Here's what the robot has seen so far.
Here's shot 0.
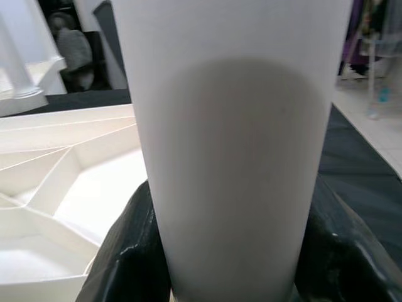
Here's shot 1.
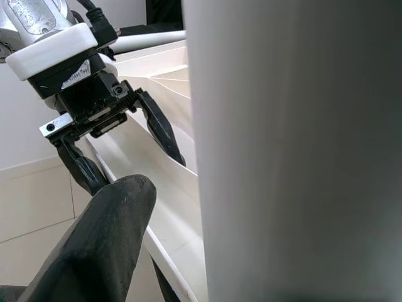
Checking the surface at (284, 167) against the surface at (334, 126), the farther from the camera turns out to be the surface at (284, 167).
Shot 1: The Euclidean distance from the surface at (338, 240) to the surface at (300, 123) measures four centimetres.
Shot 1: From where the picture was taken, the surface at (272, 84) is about eight centimetres away.
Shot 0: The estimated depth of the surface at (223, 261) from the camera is six centimetres.
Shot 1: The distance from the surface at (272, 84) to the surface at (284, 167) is three centimetres.
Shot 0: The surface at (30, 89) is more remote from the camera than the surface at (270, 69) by fifty-two centimetres.
